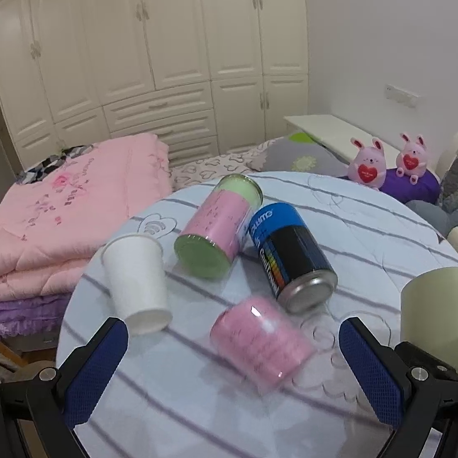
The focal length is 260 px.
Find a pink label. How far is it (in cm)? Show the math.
Position in the image: (222, 219)
Edge pixels: (198, 209), (245, 233)
Span in the image = sqrt((245 - 198)**2 + (233 - 209)**2) = 53 px
True span ~ 5.9 cm
Depth = focal length * true span / span in the image = 260 * 5.9 / 53 = 28.9 cm
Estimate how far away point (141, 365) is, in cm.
21.7
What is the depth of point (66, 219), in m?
0.704
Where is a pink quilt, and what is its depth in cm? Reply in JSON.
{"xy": [47, 228], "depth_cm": 67.1}
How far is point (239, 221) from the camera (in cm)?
28.6
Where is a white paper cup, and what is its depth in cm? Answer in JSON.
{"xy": [132, 260], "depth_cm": 23.8}
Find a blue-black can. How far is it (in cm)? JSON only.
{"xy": [303, 279], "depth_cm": 21.6}
